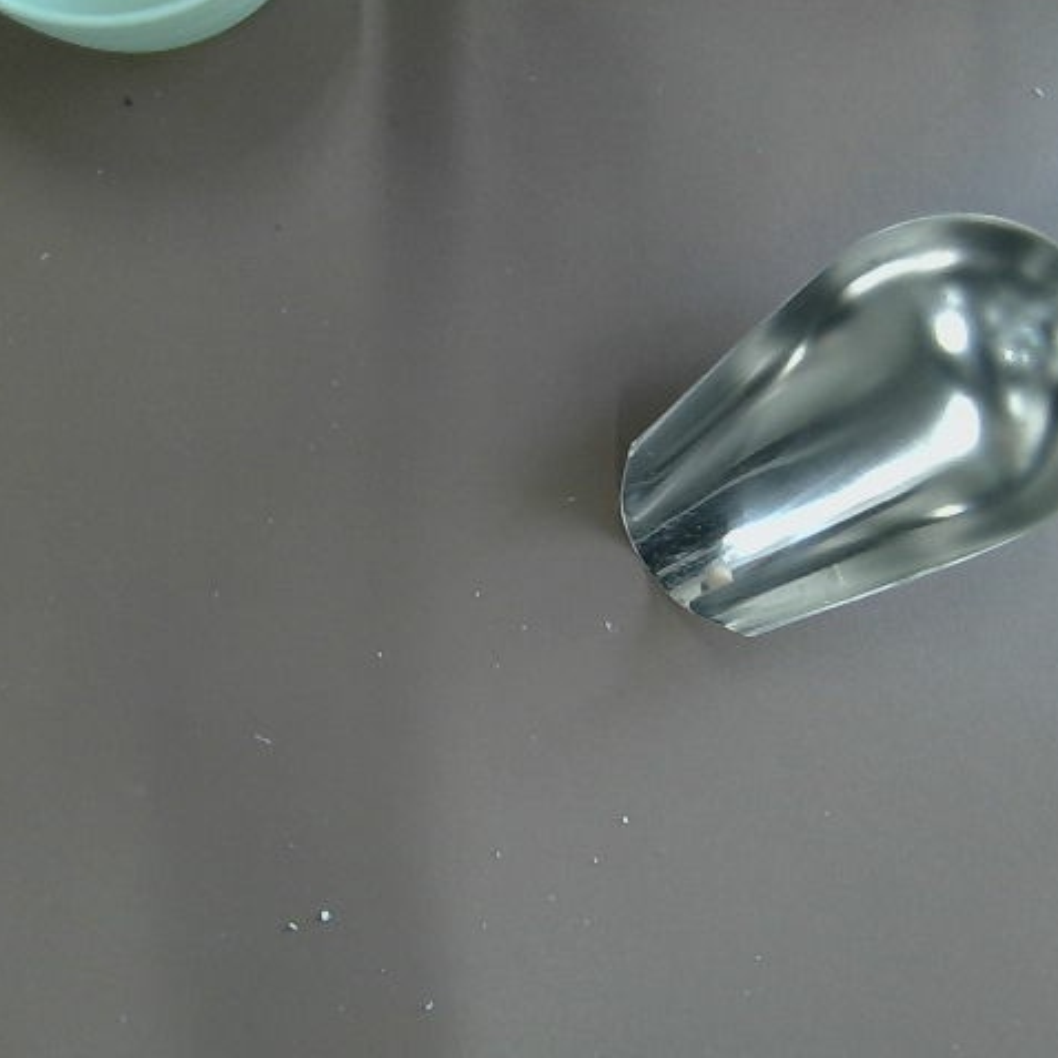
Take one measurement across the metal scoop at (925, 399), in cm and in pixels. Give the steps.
Real size: about 10.2 cm
Edge pixels: (865, 240), (984, 553)
Apparent size = sqrt((984 - 865)^2 + (553 - 240)^2) = 335 px
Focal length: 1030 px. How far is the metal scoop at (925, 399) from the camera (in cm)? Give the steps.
Distance from the camera = focal length * real size / apparent size = 1030 * 10.2 / 335 = 31.4 cm
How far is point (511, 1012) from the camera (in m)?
0.334
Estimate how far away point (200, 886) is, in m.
0.335
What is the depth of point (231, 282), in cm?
33.8
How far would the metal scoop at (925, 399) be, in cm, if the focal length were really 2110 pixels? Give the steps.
Distance from the camera = focal length * real size / apparent size = 2110 * 10.2 / 335 = 64.2 cm
